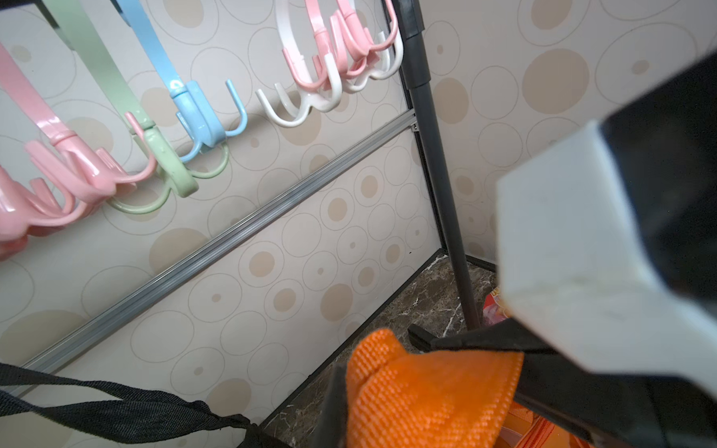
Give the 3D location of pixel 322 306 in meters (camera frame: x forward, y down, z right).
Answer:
(0.729, 0.211, -0.100)

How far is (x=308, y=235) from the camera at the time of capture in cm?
66.3

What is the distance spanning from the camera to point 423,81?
28.3 centimetres

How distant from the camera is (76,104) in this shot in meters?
0.386

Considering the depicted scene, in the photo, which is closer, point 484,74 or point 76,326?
point 76,326

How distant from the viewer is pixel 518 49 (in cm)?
51.8

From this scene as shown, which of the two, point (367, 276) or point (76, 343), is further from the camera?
point (367, 276)

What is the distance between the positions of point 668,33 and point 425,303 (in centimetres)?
64.1

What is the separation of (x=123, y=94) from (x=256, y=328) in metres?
0.578

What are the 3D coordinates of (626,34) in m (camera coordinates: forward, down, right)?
(0.409, -0.262, 0.394)

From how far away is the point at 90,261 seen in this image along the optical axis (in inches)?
16.91

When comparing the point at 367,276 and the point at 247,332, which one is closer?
the point at 247,332

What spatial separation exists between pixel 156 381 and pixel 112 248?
0.893 feet

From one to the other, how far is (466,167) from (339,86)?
638mm

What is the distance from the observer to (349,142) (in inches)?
26.69

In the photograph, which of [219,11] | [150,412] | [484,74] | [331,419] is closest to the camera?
[331,419]

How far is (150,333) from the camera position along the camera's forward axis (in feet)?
1.649

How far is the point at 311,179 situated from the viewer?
59.9 centimetres

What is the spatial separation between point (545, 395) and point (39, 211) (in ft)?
0.773

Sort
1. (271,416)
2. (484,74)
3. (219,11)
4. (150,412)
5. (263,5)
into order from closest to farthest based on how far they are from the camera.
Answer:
1. (150,412)
2. (219,11)
3. (263,5)
4. (484,74)
5. (271,416)

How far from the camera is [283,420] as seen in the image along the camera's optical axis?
63.6cm

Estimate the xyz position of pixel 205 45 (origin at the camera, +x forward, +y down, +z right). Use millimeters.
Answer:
(464, -294, -269)

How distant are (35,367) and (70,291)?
0.111 metres
